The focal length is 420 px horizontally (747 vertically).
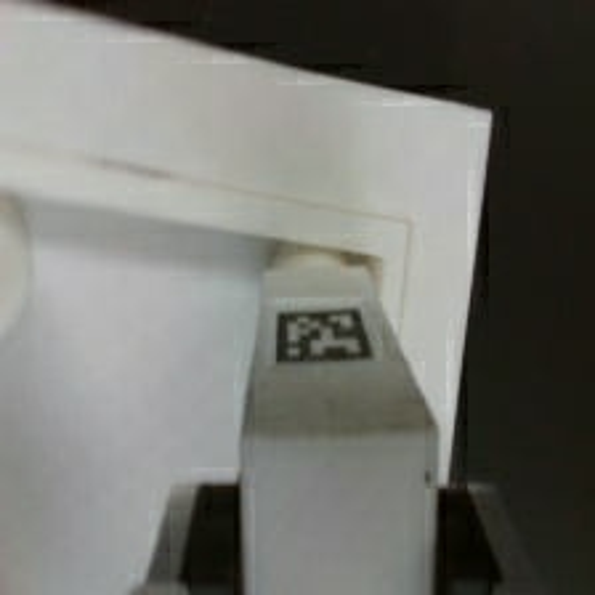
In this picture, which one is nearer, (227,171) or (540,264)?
(227,171)

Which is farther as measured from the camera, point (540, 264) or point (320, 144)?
point (540, 264)

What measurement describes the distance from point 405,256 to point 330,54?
0.048m

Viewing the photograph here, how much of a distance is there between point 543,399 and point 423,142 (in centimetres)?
9.3

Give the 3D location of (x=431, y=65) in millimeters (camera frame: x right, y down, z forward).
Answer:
(45, -45, 147)

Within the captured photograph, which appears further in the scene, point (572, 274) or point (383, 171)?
point (572, 274)

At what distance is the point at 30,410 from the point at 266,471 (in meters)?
0.134

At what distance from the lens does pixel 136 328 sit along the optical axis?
0.154 m

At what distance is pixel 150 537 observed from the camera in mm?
168

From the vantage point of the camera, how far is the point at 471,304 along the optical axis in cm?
16.3

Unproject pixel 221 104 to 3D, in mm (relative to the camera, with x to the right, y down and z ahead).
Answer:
(-22, -29, 117)

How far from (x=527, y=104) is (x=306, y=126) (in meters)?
0.087

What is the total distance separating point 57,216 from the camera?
0.477 ft

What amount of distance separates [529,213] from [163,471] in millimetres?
151

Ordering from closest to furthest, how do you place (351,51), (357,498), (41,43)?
(357,498) < (41,43) < (351,51)

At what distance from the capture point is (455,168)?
4.93 inches

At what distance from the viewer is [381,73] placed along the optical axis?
0.146 meters

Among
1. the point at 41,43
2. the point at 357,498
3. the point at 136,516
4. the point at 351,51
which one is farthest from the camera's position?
the point at 136,516

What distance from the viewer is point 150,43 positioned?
113 mm

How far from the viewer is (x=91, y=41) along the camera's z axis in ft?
0.368

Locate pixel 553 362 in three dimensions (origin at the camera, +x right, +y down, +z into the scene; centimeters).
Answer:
(10.1, 1.6, 16.9)

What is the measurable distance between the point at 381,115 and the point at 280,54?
0.135 ft

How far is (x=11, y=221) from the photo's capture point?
13.9cm
